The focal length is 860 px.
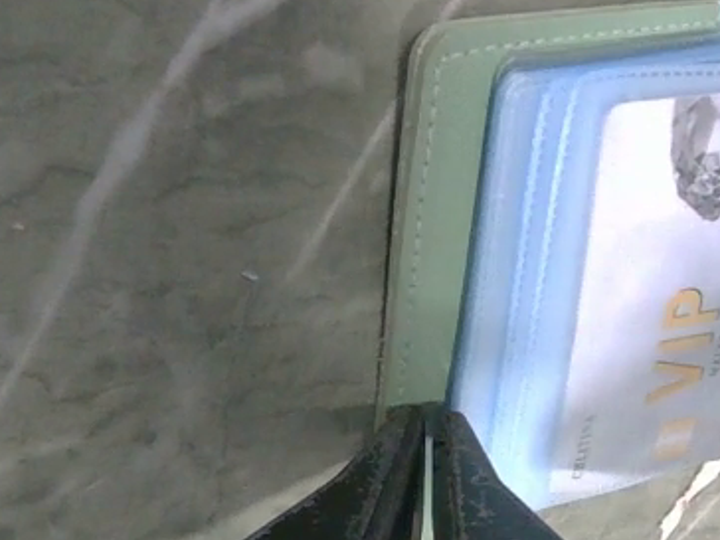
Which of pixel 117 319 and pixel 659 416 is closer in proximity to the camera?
pixel 117 319

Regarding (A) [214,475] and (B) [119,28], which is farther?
(A) [214,475]

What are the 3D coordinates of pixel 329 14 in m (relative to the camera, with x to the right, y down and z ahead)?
(-0.003, -0.031, 0.109)

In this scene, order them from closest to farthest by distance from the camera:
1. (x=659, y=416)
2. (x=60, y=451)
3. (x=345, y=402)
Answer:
(x=60, y=451), (x=345, y=402), (x=659, y=416)

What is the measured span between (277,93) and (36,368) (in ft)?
0.152

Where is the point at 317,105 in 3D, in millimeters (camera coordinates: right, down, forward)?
(-5, -21, 114)

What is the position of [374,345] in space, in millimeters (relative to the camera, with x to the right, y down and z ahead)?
(3, 12, 140)

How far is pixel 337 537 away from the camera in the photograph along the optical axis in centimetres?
8.8

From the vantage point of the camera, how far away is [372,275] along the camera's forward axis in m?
0.133

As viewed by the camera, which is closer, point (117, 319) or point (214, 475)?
point (117, 319)

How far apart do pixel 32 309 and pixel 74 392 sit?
1.4cm

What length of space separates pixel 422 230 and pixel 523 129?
0.021m

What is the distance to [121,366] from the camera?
0.390ft

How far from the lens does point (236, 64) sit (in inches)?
4.20

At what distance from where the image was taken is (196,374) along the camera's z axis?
0.125 meters

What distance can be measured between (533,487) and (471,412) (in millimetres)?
27

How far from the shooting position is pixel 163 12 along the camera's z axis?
0.100m

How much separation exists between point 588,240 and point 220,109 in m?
0.064

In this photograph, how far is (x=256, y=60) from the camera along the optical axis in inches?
4.23

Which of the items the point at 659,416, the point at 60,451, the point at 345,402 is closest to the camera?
the point at 60,451

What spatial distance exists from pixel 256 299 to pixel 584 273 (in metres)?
0.056

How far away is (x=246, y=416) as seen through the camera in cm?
13.4

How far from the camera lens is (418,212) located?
5.07 inches
